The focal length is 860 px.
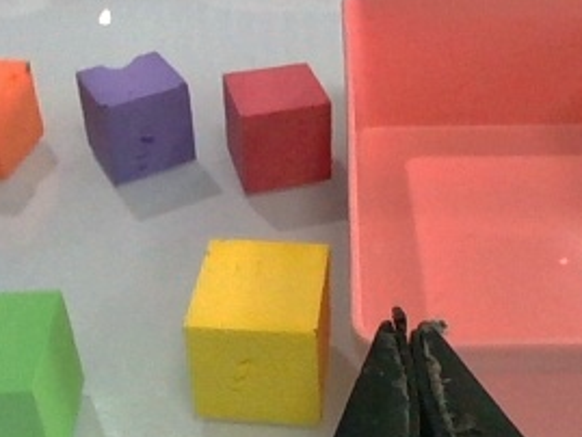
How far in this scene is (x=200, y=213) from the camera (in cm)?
55.8

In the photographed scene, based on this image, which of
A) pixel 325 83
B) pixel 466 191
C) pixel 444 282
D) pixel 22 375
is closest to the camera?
pixel 22 375

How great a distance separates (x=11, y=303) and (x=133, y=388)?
0.081 meters

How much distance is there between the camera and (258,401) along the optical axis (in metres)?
0.407

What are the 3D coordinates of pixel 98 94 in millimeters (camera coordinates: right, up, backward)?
(-125, 81, -558)

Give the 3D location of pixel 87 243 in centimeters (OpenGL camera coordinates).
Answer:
(-12.5, -1.5, -53.7)

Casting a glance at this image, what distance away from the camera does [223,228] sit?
54.5 centimetres

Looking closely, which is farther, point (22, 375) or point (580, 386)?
point (22, 375)

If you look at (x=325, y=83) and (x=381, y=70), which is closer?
(x=381, y=70)

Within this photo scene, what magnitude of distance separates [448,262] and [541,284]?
54 mm

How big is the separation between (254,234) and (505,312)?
15.9cm

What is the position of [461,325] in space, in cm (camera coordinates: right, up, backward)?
(9.2, -5.7, -46.9)

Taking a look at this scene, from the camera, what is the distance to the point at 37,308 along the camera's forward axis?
393mm

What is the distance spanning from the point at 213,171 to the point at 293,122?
0.265 ft

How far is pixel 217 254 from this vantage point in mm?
422

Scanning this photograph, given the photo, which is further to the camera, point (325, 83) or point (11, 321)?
point (325, 83)

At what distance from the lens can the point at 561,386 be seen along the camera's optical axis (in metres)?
0.325

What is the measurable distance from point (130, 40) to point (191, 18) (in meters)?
0.068

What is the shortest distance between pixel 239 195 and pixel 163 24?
0.285 metres

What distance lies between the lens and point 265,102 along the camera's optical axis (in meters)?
0.543

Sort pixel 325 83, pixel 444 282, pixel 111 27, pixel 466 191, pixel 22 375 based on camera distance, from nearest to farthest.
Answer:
1. pixel 22 375
2. pixel 444 282
3. pixel 466 191
4. pixel 325 83
5. pixel 111 27

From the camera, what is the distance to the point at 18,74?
1.932 ft

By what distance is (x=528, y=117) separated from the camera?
2.034 ft
